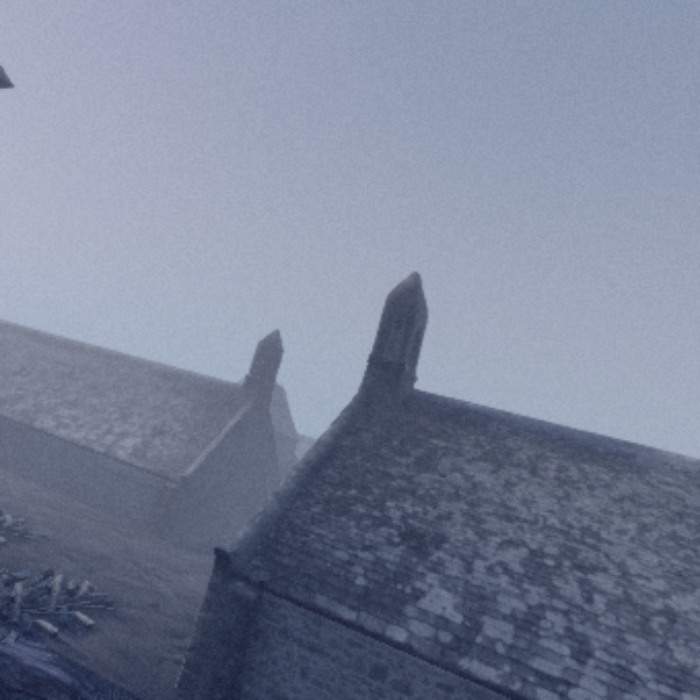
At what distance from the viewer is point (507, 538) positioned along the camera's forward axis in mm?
17761

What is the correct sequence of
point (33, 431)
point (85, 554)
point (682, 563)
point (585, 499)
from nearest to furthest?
point (682, 563) < point (585, 499) < point (85, 554) < point (33, 431)

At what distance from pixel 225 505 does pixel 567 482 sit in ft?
83.9

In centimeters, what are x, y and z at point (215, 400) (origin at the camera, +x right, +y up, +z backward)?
(-871, -302, -4174)

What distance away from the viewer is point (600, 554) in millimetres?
17416

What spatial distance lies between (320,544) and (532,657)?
5.23 meters

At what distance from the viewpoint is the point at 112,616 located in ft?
65.1

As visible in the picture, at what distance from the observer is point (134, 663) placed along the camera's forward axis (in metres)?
17.0

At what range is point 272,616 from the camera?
16.3 metres

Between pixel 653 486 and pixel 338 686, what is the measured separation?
1008 cm

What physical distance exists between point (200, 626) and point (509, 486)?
886cm

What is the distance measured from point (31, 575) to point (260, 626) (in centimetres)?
799

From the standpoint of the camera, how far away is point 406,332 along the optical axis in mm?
23050

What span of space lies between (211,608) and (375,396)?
29.0ft

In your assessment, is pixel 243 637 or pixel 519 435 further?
pixel 519 435

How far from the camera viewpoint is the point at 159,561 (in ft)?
96.5

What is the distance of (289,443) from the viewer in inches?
2617

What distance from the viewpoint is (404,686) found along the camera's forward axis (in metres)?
15.1

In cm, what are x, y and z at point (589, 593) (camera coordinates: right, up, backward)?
(524, -532, -1645)

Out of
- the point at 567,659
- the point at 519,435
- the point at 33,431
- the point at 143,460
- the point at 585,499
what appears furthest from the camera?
the point at 33,431

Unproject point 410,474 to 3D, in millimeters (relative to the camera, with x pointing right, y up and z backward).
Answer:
(1581, -3389, -19648)

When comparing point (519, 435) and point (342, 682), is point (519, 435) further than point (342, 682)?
Yes

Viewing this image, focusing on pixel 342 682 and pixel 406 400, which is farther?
pixel 406 400
